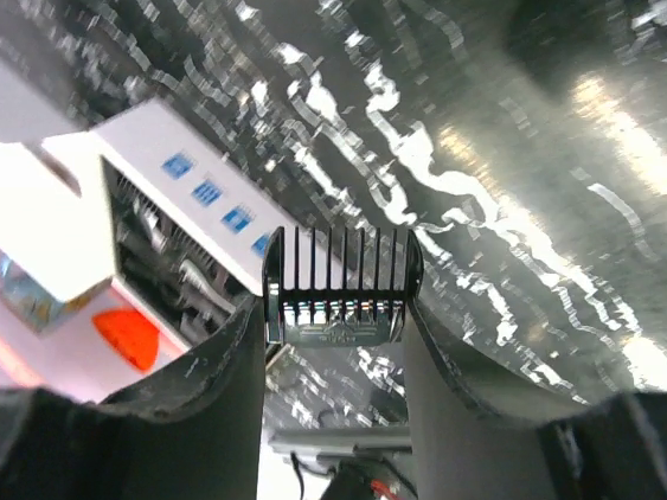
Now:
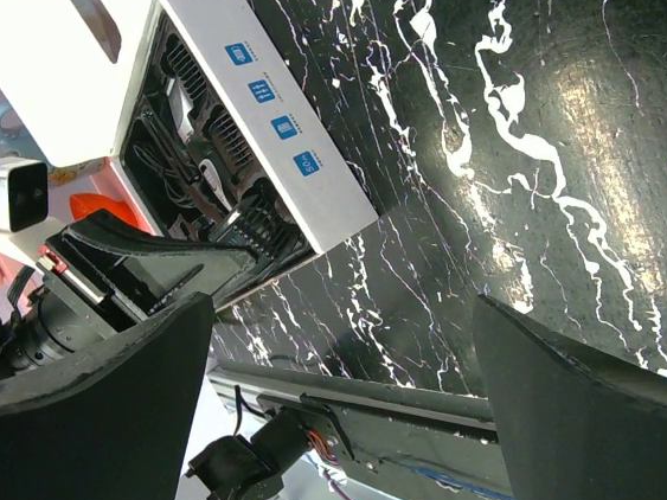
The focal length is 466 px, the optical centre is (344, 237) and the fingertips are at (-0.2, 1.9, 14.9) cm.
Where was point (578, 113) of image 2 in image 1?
[476, 145]
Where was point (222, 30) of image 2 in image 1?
[157, 150]
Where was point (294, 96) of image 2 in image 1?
[239, 186]
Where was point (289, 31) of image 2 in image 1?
[214, 133]
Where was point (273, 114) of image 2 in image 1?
[221, 212]
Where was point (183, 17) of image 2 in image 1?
[118, 151]
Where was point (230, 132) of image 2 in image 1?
[190, 238]
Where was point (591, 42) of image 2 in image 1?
[457, 83]
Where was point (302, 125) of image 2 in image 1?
[253, 211]
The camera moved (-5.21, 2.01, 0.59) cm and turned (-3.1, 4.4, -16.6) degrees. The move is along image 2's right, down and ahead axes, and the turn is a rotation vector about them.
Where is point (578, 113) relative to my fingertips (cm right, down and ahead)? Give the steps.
Match in image 1: (476, 145)
Lens distortion: small
Without the rotation = (476, 145) rotated by (3.1, -4.4, 16.6) degrees = (464, 157)
Parallax in x = 464 - 578 = -114 px
Pixels from centre = 464 - 344 = 120 px
Depth = (focal length * move right - pixels from centre * move ahead) / parallax = (466 * (-5.21) - 120 * 0.59) / (-114) = (-2427.86 - 70.8) / (-114) = -2498.66 / (-114) = 21.9 cm
Right of the camera = (x - centre x) * depth / focal length = (578 - 344) * 21.9 / 466 = 11.0 cm
Down from the camera = (y - centre y) * depth / focal length = (113 - 237) * 21.9 / 466 = -5.8 cm
From the fingertips = (right, down, depth) - fingertips = (11.0, -5.8, 21.9) - (-0.2, 1.9, 14.9) = (11.2, -7.7, 7.0) cm
Is that point where the fingertips would close? no
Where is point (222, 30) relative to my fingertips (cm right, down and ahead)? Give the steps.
Match in image 1: (157, 150)
Lens distortion: small
Without the rotation = (157, 150) rotated by (3.1, -4.4, 16.6) degrees = (150, 63)
Parallax in x = 150 - 222 = -72 px
Pixels from centre = 150 - 344 = -194 px
Depth = (focal length * move right - pixels from centre * move ahead) / parallax = (466 * (-5.21) - (-194) * 0.59) / (-72) = (-2427.86 - (-114.46)) / (-72) = -2313.4 / (-72) = 32.1 cm
Right of the camera ~ -8.6 cm
Down from the camera ~ -14.5 cm
From the fingertips = (right, down, depth) - fingertips = (-8.6, -14.5, 32.1) - (-0.2, 1.9, 14.9) = (-8.4, -16.4, 17.2) cm
Is that point where the fingertips would close? no
